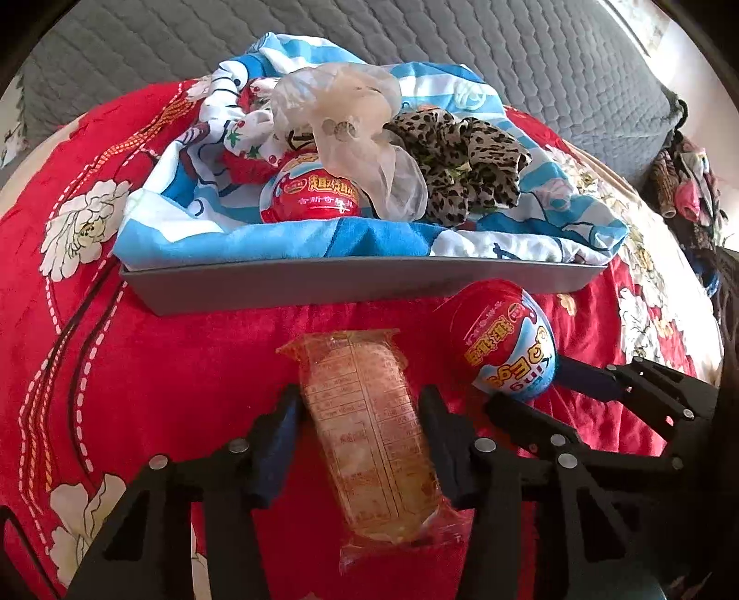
<question>the depth at the wrapped snack located at (x=369, y=424) in centimeters? Answer in JSON.</question>
<answer>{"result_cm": 9.6}</answer>
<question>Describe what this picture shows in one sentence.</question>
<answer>Black gripper fingers reach over a red flowered bedspread that holds a wrapped snack, an egg-shaped package, and a grey tray with cloth and scrunchies in it.</answer>
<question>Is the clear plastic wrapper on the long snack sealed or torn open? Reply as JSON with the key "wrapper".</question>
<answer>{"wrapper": "sealed"}</answer>
<question>How far is the red floral cloth located at (x=138, y=369) away from point (x=136, y=289) in centimeters? Answer in JSON.</question>
<answer>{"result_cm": 3.8}</answer>
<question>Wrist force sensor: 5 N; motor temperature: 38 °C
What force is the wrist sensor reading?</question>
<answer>5 N</answer>
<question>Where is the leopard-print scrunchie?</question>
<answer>It is in the grey tray, on top of the blue and white cloth.</answer>
<question>Depth of the red floral cloth located at (x=138, y=369) from the viewer in centimeters? Answer in JSON.</question>
<answer>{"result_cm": 10.3}</answer>
<question>need distance the grey tray located at (x=350, y=286) to the wrapped snack located at (x=369, y=424)
Answer in centimeters. Answer in JSON.</question>
<answer>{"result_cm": 6.2}</answer>
